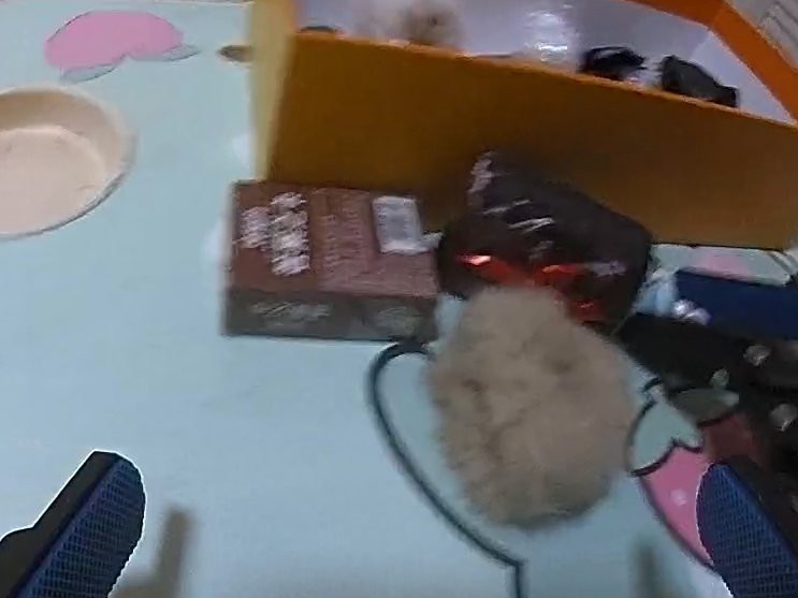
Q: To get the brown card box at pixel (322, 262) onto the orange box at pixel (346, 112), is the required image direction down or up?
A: up
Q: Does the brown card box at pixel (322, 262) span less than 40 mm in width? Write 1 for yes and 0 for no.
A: 0
